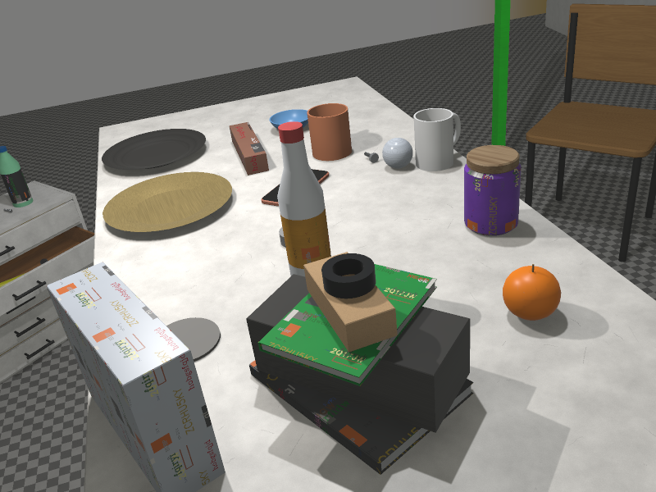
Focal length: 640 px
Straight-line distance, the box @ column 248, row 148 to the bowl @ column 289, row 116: two hundred forty millimetres.
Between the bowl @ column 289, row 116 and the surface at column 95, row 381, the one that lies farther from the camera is the bowl @ column 289, row 116.
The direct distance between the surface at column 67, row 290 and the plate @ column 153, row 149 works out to eight hundred seven millimetres.
